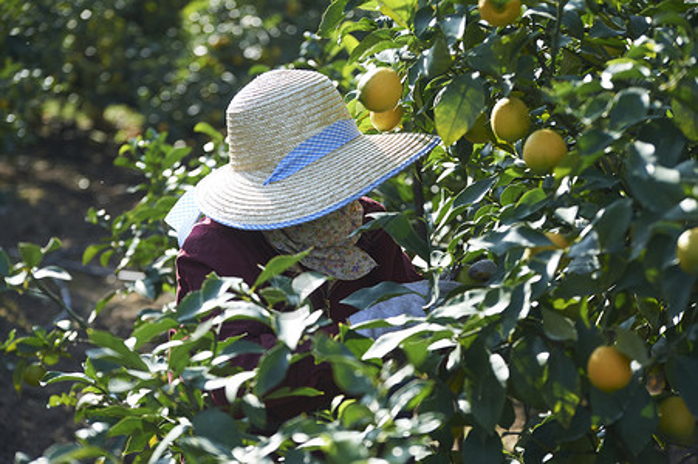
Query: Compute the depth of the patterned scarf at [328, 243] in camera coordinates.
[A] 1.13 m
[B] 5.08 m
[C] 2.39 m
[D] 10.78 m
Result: C
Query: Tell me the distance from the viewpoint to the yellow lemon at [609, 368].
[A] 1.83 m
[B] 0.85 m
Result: A
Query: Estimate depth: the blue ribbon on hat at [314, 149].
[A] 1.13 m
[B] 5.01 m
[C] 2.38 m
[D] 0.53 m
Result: C
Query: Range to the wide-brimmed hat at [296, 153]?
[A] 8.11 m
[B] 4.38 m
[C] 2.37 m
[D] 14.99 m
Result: C
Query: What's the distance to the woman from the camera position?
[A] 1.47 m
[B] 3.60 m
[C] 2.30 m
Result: C
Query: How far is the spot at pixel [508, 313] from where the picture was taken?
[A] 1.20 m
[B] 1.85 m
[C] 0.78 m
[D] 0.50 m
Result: B
